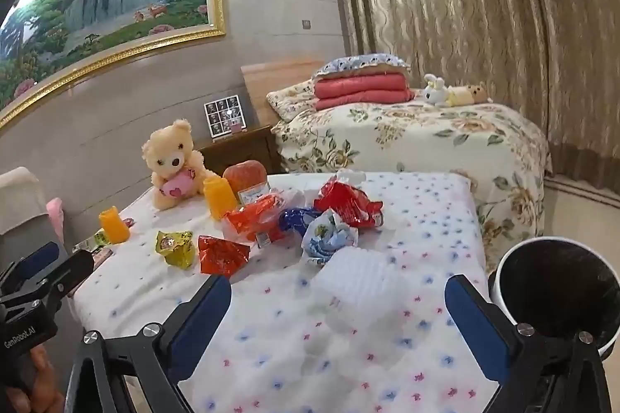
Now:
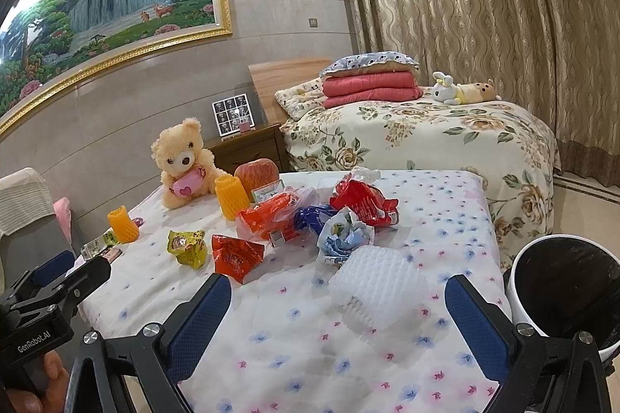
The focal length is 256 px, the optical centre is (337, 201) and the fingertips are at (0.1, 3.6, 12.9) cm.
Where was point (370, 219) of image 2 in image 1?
[354, 220]
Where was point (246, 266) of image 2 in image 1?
[232, 266]
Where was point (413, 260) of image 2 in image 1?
[396, 262]
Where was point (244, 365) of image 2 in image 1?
[227, 364]
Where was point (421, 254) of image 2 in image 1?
[404, 256]
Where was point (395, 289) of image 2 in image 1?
[375, 291]
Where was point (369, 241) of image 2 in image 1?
[353, 243]
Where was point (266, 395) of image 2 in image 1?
[249, 393]
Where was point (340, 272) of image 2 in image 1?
[322, 273]
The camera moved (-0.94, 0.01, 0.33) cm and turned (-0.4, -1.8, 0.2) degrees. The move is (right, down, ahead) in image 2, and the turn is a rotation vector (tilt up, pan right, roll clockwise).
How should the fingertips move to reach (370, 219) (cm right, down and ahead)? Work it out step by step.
In image 1: (354, 220)
Lens distortion: small
Corrected for the turn = (354, 220) rotated by (0.4, 1.8, -0.2) degrees = (362, 218)
Shift in x = 362 - 370 = -8 px, too small to triangulate
Estimated depth ≈ 30.8 cm
Right of the camera = (x - centre x) * depth / focal length = (370 - 337) * 30.8 / 256 = 4.0 cm
Down from the camera = (y - centre y) * depth / focal length = (219 - 201) * 30.8 / 256 = 2.2 cm
Offset = (right, down, depth) - fingertips = (4.0, 2.2, 30.8) - (0.1, 3.6, 12.9) = (3.9, -1.4, 17.9) cm
Between the fingers? no
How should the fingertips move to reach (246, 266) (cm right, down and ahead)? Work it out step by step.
In image 1: (232, 266)
Lens distortion: small
Corrected for the turn = (232, 266) rotated by (0.4, 1.8, -0.2) degrees = (242, 264)
Shift in x = 242 - 246 = -4 px, too small to triangulate
Estimated depth ≈ 28.9 cm
Right of the camera ≈ -11.0 cm
Down from the camera ≈ 7.9 cm
Offset = (right, down, depth) - fingertips = (-11.0, 7.9, 28.9) - (0.1, 3.6, 12.9) = (-11.1, 4.3, 16.0) cm
Between the fingers? no
